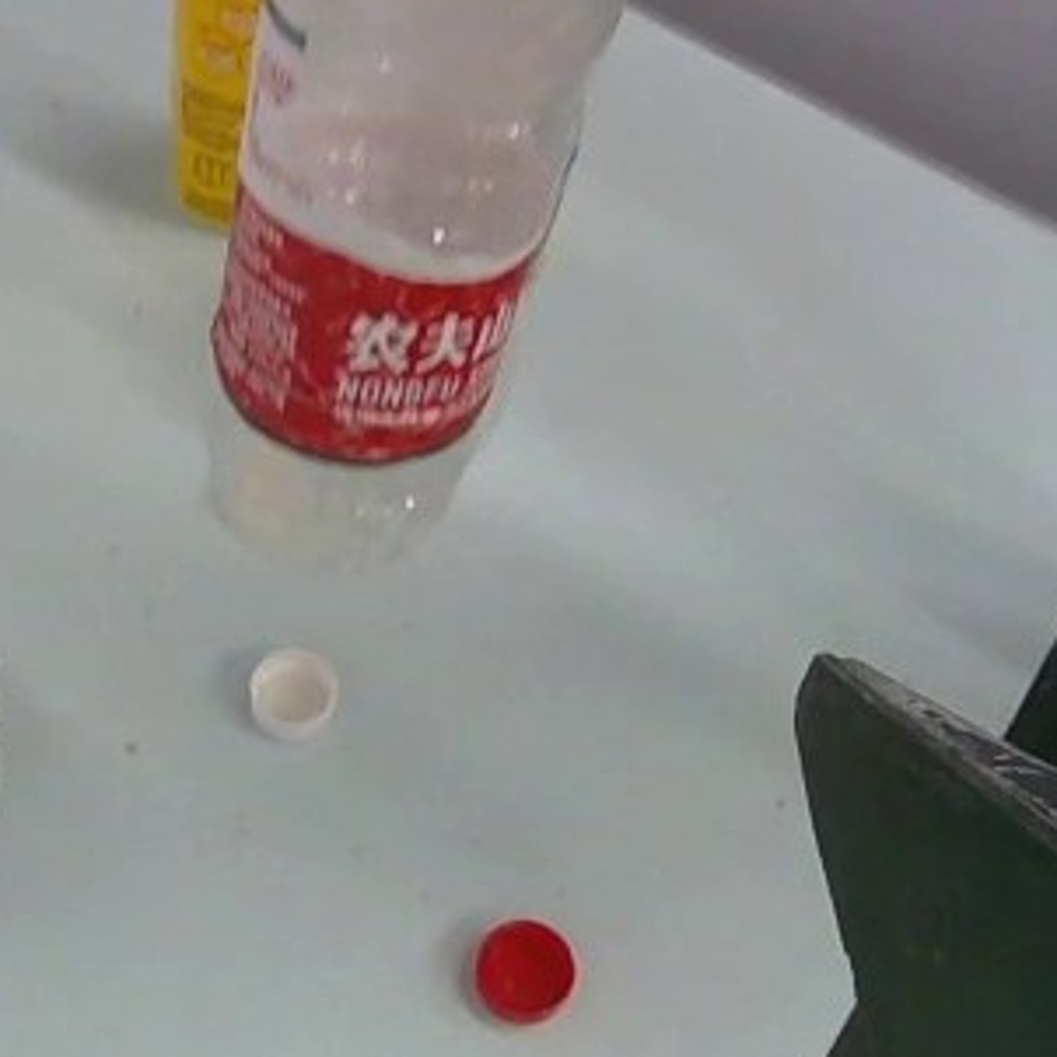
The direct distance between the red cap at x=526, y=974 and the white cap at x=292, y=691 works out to 5 inches.
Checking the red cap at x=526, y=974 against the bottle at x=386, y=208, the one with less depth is the bottle.
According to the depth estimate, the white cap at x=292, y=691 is 20 inches from the camera.
